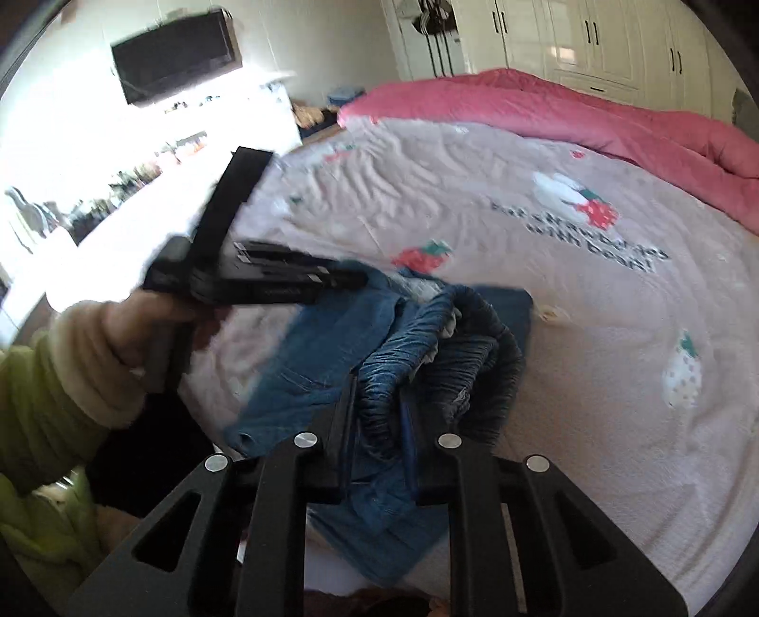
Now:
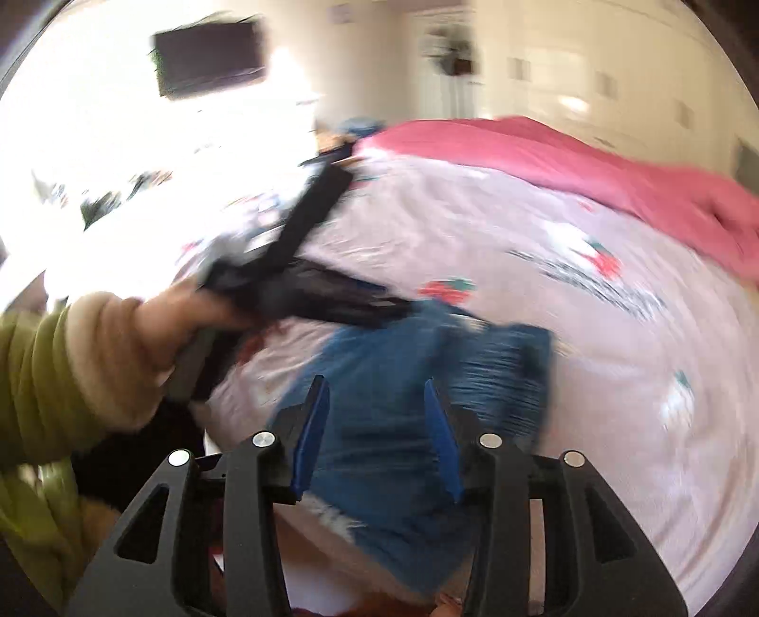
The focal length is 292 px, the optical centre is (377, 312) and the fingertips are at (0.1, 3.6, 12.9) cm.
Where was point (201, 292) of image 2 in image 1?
[147, 291]
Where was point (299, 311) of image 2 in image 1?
[235, 298]
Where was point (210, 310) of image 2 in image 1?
[157, 308]
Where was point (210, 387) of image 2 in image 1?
[178, 378]
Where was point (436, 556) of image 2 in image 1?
[401, 550]
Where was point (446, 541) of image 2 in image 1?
[410, 536]
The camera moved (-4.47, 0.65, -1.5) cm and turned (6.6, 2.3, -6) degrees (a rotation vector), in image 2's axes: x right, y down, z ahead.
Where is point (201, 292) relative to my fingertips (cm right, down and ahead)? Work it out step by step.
In image 1: (147, 291)
Lens distortion: too large to triangulate
Depth by eye ≈ 16.8 cm
Right of the camera ≈ -11.7 cm
Down from the camera ≈ -1.3 cm
Offset = (right, down, depth) − fingertips = (-11.7, -1.3, 16.8) − (0.1, 3.6, 12.9) = (-11.8, -4.9, 3.9) cm
Between the fingers? no
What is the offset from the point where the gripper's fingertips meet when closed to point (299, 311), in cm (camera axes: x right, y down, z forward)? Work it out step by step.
In image 1: (235, 298)
Lens distortion: too large to triangulate
Depth by eye ≈ 17.8 cm
Right of the camera = (x − centre x) × depth / focal length = (299 − 377) × 17.8 / 292 = -4.8 cm
Down from the camera = (y − centre y) × depth / focal length = (311 − 312) × 17.8 / 292 = -0.1 cm
Offset = (right, down, depth) − fingertips = (-4.8, -0.1, 17.8) − (0.1, 3.6, 12.9) = (-4.9, -3.7, 4.9) cm
Between the fingers? no
